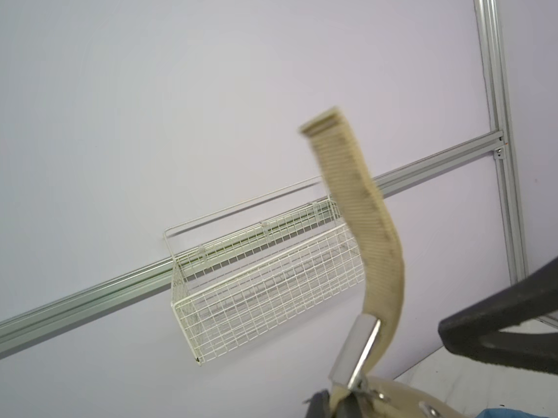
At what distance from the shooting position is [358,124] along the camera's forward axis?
0.58 m

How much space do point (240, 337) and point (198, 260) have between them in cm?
15.2

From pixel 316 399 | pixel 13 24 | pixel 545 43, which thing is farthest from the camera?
pixel 545 43

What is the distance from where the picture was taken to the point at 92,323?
51.9 centimetres

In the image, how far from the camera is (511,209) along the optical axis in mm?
692

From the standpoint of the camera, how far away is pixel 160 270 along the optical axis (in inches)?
20.29

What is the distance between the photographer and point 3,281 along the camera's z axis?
48.9cm

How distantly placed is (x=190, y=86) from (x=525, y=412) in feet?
2.25

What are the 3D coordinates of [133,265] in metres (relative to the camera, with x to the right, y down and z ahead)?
(-0.203, 0.078, 0.520)

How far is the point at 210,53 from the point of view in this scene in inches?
20.00

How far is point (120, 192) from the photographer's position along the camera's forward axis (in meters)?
0.50

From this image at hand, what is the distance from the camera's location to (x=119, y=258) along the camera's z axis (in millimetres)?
515

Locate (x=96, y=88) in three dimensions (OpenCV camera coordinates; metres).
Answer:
(-0.228, -0.144, 0.484)

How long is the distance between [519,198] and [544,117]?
0.18 metres

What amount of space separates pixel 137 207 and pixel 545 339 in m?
0.50

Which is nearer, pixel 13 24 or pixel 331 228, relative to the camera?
pixel 13 24

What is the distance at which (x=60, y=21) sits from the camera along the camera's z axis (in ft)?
1.53

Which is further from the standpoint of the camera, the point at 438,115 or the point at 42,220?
the point at 438,115

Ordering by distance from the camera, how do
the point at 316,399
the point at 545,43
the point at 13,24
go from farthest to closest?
the point at 545,43 > the point at 13,24 > the point at 316,399

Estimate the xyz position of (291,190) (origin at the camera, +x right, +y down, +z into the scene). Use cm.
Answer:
(2.5, -2.8, 56.1)

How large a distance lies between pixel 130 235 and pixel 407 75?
0.52 meters

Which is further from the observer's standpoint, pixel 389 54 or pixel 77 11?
pixel 389 54
